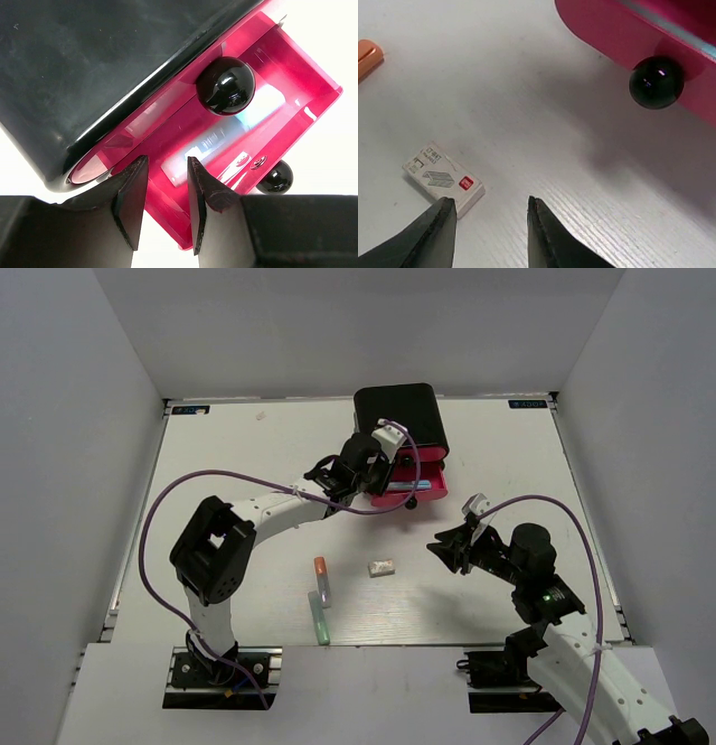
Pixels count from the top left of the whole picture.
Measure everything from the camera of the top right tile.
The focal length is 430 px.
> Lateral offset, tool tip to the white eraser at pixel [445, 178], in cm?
left 4.0 centimetres
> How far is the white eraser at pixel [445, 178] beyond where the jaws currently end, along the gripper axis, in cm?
10.2 centimetres
